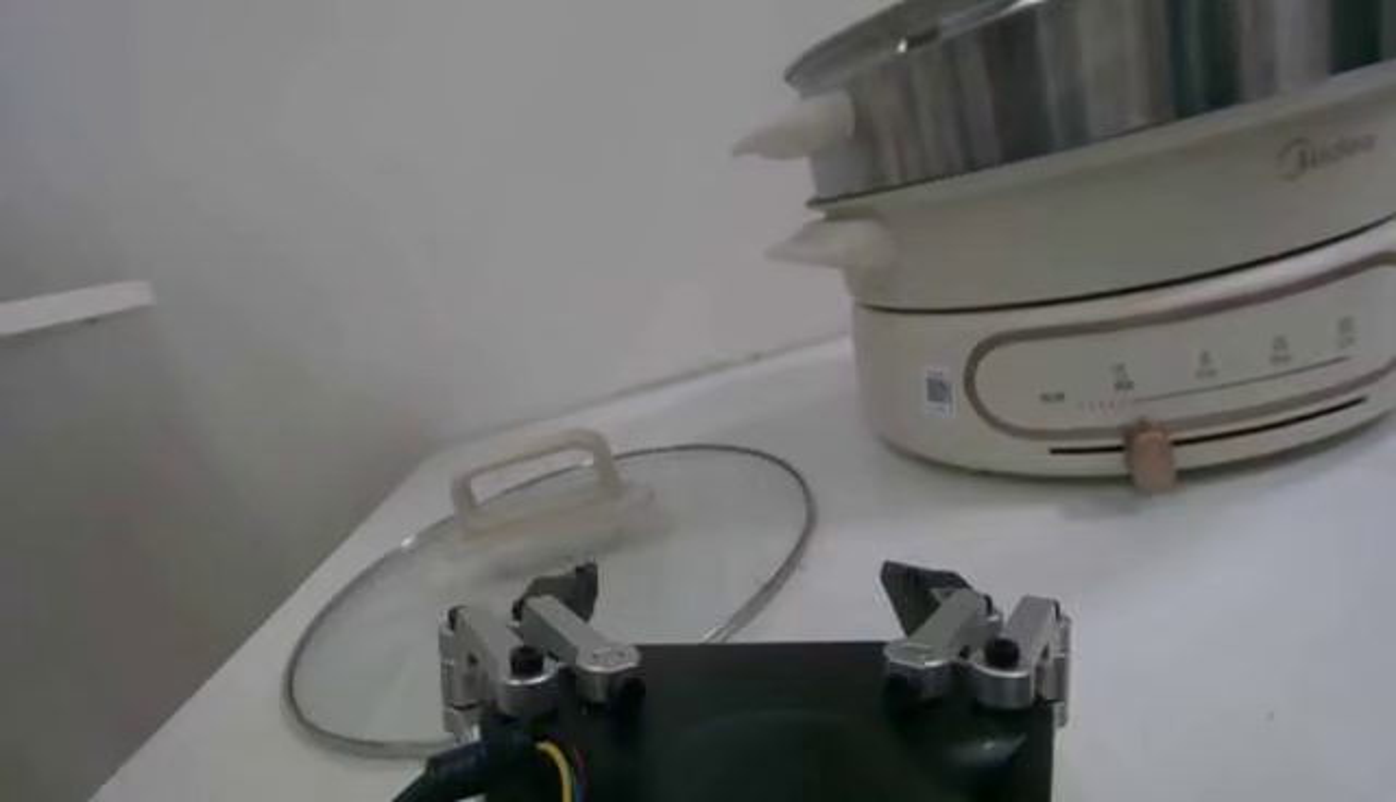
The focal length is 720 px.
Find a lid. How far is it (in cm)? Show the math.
Location: (686, 519)
Edge pixels: (286, 677), (800, 476)
Apparent size = sqrt((800 - 286)**2 + (677 - 476)**2) = 552 px
True size ~ 29.3 cm
Distance from the camera = focal length * true size / apparent size = 720 * 29.3 / 552 = 38.2 cm
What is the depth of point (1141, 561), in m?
0.271
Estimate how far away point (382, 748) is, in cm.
28.0
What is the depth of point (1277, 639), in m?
0.218
